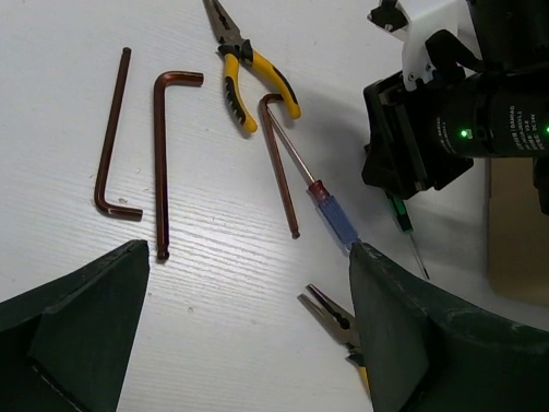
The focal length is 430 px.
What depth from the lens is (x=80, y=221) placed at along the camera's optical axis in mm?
335

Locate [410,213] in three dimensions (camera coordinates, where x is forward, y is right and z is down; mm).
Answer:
(444, 140, 8)

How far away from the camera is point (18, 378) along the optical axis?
71 mm

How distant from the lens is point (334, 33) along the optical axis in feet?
1.592

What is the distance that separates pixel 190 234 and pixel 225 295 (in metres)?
0.059

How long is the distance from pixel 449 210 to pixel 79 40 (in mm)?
404

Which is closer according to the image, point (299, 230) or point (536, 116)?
point (536, 116)

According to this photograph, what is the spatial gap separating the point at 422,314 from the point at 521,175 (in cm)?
40.9

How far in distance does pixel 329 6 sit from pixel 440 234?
0.287 meters

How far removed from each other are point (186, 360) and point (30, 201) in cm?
17.3

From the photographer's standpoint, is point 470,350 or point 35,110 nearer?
point 470,350

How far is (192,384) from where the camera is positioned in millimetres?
328

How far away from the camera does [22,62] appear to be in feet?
1.167

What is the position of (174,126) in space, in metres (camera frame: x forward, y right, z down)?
(0.386, -0.091, -0.072)

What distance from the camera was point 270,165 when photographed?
406mm

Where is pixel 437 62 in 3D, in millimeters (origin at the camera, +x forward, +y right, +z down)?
(312, 118, -104)

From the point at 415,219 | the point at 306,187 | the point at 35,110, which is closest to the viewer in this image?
the point at 35,110

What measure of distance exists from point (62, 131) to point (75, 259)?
109 millimetres

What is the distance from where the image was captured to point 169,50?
16.02 inches

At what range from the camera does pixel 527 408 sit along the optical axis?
0.055 meters

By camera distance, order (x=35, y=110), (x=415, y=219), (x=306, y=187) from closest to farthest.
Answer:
(x=35, y=110) → (x=306, y=187) → (x=415, y=219)

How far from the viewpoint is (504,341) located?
6.5 cm

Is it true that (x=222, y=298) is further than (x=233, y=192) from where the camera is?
No
